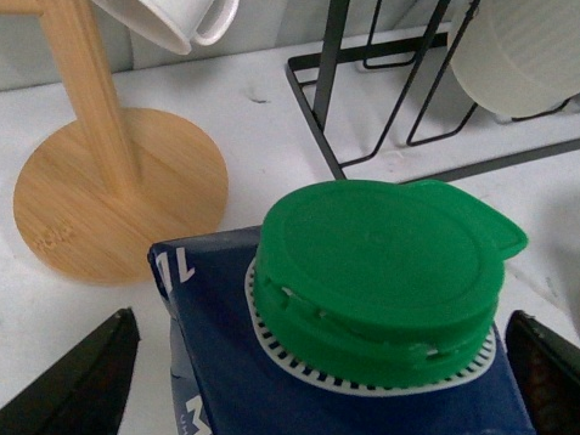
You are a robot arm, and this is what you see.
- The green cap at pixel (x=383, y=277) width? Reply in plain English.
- The real-world width of the green cap at pixel (x=383, y=277) is close to 0.031 metres.
